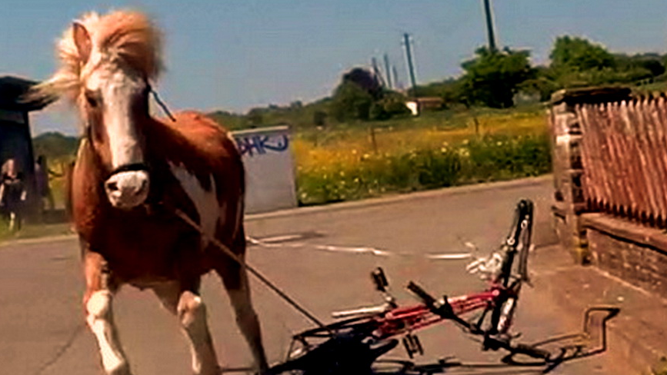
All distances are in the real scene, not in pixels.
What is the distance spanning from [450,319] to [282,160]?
24.8 metres

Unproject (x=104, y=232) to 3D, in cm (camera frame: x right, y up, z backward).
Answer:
(-125, -24, -828)

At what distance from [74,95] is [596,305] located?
4.20 metres

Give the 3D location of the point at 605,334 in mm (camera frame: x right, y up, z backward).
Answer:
(1745, -944, -9711)

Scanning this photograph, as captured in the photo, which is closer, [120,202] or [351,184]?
[120,202]

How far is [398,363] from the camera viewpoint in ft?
34.3

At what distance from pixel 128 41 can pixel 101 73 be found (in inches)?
9.6

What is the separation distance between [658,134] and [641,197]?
809 mm

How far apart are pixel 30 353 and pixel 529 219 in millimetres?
4921

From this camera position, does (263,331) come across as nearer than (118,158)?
No

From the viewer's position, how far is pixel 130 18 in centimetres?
816

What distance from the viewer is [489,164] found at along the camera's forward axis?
123 feet

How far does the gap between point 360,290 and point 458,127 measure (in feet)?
99.9

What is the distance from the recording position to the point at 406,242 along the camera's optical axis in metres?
21.1

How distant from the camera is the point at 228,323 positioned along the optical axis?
13840 millimetres

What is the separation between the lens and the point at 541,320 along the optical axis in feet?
38.0

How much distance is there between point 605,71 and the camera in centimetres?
7539

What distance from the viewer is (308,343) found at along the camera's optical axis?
1018cm

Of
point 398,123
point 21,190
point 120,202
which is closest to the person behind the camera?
point 120,202

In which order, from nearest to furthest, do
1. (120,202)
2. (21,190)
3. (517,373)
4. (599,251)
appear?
(120,202) → (517,373) → (599,251) → (21,190)

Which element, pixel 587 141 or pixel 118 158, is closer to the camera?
pixel 118 158

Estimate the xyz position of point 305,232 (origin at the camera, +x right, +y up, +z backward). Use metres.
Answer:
(-0.48, -0.76, -25.52)

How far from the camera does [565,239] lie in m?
14.0
